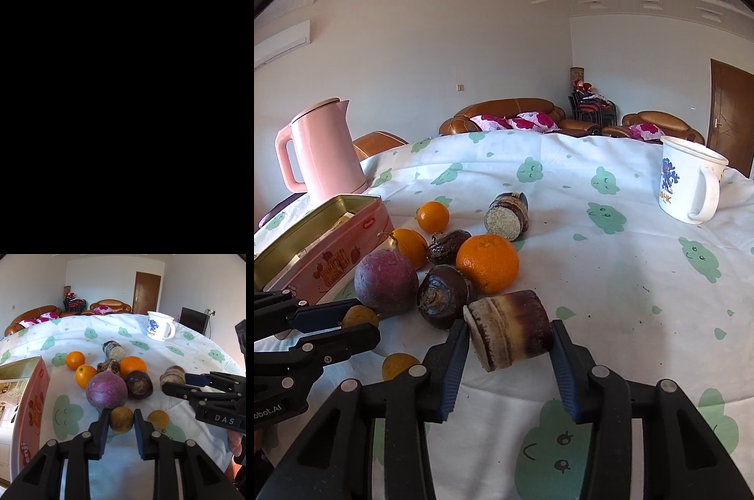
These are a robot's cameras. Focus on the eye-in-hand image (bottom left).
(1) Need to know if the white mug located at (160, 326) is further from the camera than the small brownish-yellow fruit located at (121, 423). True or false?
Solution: True
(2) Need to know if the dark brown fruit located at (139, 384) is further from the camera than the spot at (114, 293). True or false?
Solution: False
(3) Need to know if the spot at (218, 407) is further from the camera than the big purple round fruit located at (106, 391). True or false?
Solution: False
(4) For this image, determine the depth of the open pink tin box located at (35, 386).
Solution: Approx. 12 centimeters
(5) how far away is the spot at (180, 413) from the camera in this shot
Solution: Approx. 15 centimeters
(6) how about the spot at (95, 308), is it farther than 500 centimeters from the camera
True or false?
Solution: False
